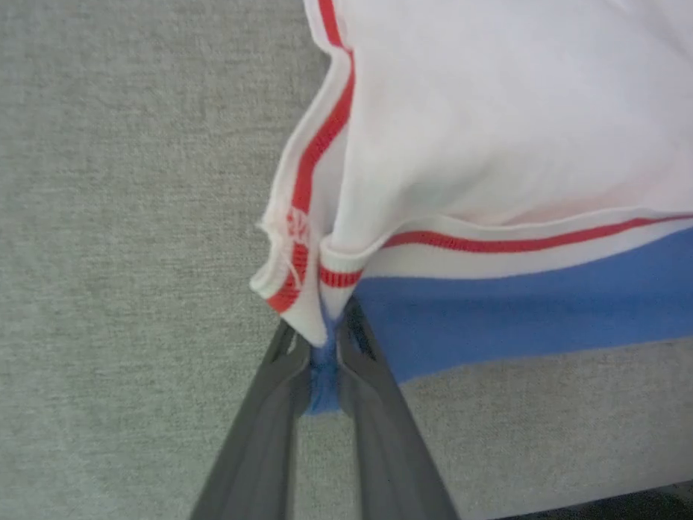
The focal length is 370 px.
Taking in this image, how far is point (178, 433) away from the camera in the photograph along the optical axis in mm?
105

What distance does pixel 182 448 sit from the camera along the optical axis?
105 millimetres

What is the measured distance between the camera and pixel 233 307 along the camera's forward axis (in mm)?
104

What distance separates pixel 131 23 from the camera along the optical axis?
101 mm

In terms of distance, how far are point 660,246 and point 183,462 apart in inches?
6.22

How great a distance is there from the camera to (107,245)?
0.326 feet

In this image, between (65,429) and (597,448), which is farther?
(597,448)

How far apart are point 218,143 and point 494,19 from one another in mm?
87

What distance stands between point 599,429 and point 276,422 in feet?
0.374

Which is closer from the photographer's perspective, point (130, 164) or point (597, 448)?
point (130, 164)

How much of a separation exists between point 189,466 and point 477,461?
8.7 cm

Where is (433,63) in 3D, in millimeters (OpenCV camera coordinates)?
(24, -56, 104)

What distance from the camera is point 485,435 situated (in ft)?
0.383

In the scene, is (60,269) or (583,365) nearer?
(60,269)

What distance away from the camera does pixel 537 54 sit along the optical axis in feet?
0.354

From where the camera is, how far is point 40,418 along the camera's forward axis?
100mm

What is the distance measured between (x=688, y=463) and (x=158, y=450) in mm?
176

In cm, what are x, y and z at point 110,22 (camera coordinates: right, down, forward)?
(-6.8, -6.8, 10.1)

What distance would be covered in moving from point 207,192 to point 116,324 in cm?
4.4

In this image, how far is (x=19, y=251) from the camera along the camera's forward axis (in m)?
0.097

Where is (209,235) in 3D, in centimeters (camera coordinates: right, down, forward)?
(-3.8, -0.7, 10.3)
